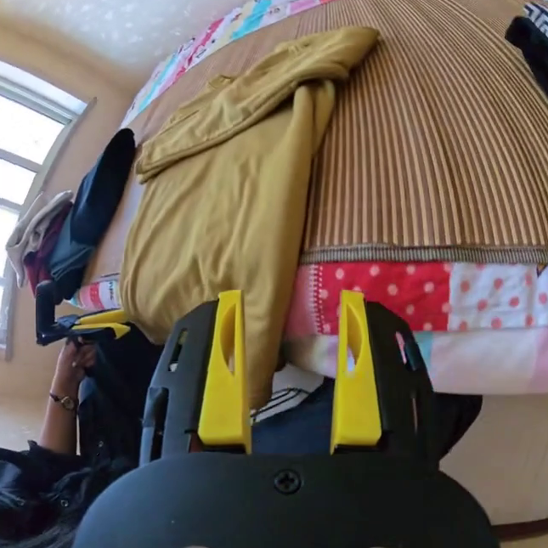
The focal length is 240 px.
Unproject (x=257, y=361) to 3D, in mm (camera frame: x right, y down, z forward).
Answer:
(-16, 77, 201)

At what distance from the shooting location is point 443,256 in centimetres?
14.1

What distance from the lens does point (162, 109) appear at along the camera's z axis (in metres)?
0.660

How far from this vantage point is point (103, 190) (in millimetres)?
559

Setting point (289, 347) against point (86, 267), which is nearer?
point (289, 347)

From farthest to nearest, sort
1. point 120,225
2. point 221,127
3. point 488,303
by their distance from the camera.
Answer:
point 120,225 → point 221,127 → point 488,303

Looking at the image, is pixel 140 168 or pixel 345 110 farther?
pixel 140 168

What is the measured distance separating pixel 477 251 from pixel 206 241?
26.8 centimetres

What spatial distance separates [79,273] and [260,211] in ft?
2.425

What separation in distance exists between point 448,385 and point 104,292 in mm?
614

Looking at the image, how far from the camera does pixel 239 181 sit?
28.2cm

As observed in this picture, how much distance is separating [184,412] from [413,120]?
0.284 metres

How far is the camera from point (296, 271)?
0.207m

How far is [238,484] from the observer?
39 mm

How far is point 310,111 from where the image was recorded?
0.756ft

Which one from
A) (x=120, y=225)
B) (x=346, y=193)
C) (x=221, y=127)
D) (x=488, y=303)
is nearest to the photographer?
(x=488, y=303)

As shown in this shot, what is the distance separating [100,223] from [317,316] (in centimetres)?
67.4

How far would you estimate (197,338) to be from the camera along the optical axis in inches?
3.43

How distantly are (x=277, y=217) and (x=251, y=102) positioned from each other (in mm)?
223

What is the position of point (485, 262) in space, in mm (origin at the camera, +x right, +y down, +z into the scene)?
(148, -12, 127)

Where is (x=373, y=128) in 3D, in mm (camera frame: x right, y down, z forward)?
(98, -150, 206)

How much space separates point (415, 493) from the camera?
33 mm
